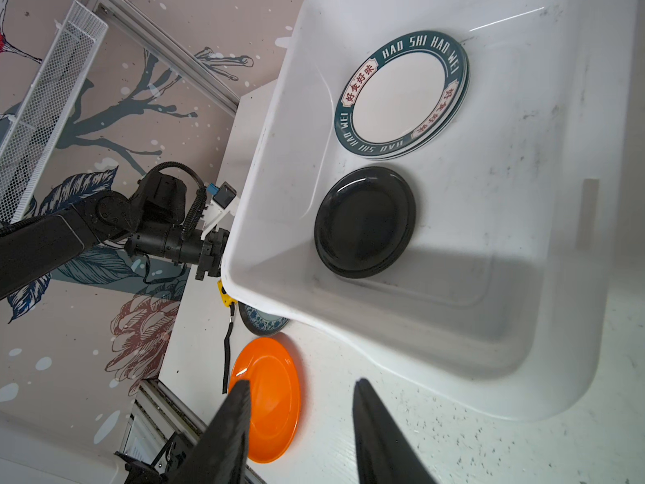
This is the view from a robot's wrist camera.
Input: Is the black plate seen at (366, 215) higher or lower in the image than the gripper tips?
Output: higher
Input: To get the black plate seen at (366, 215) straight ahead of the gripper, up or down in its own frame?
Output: down
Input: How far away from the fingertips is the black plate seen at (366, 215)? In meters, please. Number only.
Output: 0.315
